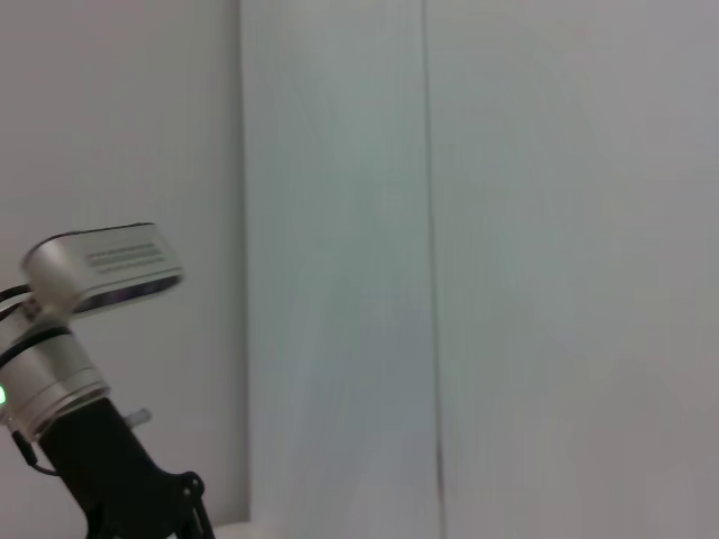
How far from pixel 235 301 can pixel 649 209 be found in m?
0.66

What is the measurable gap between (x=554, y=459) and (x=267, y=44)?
0.73 m

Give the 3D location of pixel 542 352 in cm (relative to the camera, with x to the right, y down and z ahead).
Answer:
(15.6, 7.2, 61.0)

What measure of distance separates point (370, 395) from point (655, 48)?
473 millimetres

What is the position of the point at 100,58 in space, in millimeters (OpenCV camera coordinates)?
(-362, -288, 933)

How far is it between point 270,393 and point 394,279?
0.32m

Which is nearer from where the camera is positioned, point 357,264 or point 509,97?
point 509,97

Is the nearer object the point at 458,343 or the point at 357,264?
the point at 458,343

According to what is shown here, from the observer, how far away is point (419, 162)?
0.74 m

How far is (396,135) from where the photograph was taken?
776 mm

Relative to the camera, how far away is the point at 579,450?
57.7 cm

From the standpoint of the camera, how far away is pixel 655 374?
0.53m

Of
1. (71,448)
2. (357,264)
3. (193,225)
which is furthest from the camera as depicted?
(193,225)

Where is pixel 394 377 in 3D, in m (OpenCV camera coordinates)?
(0.031, 0.121, 0.768)

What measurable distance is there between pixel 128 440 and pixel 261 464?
538 millimetres

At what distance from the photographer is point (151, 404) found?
0.95m

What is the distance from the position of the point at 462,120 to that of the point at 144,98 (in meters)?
0.50

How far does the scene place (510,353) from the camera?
2.092 feet

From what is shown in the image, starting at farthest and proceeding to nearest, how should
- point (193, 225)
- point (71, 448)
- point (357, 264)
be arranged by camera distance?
point (193, 225), point (357, 264), point (71, 448)

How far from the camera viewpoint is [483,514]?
2.160 ft

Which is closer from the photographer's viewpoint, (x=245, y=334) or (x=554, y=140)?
(x=554, y=140)

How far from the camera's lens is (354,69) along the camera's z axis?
0.84 meters

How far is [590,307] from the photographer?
57.2 cm
